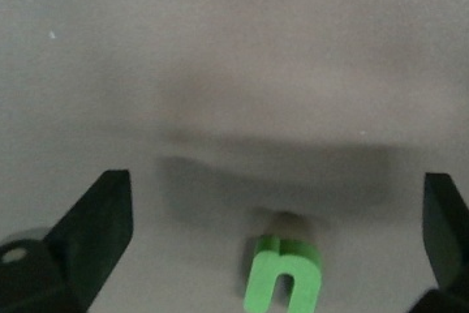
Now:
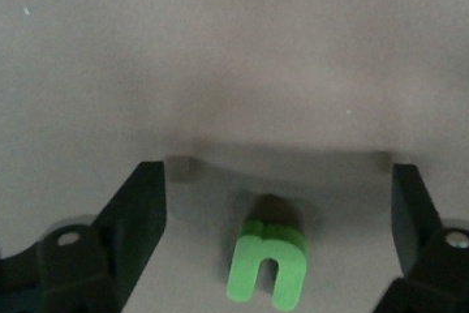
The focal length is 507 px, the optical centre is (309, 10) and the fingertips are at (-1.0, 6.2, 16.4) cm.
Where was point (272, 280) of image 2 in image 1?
[287, 294]
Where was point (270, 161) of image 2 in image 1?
[277, 163]
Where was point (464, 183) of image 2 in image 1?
out of view
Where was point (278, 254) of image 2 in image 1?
[294, 270]
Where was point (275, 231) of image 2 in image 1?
[291, 247]
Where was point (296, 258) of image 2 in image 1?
[311, 273]
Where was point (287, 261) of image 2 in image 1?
[302, 276]
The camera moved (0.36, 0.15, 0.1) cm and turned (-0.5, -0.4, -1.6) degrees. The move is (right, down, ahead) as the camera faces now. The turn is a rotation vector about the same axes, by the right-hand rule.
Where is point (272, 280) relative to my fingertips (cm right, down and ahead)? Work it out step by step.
Match in image 1: (287, 294)
Lens distortion: small
Without the rotation = (287, 294) rotated by (0.5, 0.4, 1.6) degrees = (283, 287)
Disparity in x = 283 - 272 = 11 px
Pixels from centre = 283 - 309 = -26 px
Depth = (focal length * move right - pixels from centre * move ahead) / disparity = (507 * 0.36 - (-26) * 0.1) / 11 = (182.52 - (-2.6)) / 11 = 185.12 / 11 = 16.8 cm
Right of the camera = (x - centre x) * depth / focal length = (272 - 309) * 16.8 / 507 = -1.2 cm
Down from the camera = (y - centre y) * depth / focal length = (280 - 10) * 16.8 / 507 = 8.9 cm
Offset = (right, down, depth) - fingertips = (-1.2, 8.9, 16.8) - (-1.0, 6.2, 16.4) = (-0.2, 2.7, 0.4) cm
Between the fingers? no
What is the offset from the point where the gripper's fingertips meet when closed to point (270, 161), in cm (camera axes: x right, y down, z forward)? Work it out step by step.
Match in image 1: (277, 163)
Lens distortion: small
Without the rotation = (277, 163) rotated by (0.5, 0.4, 1.6) degrees = (276, 157)
Disparity in x = 276 - 270 = 6 px, too small to triangulate
Depth by eye ≈ 15.4 cm
Right of the camera = (x - centre x) * depth / focal length = (270 - 309) * 15.4 / 507 = -1.2 cm
Down from the camera = (y - centre y) * depth / focal length = (161 - 10) * 15.4 / 507 = 4.6 cm
Offset = (right, down, depth) - fingertips = (-1.2, 4.6, 15.4) - (-1.0, 6.2, 16.4) = (-0.2, -1.6, -1.0) cm
Between the fingers? maybe
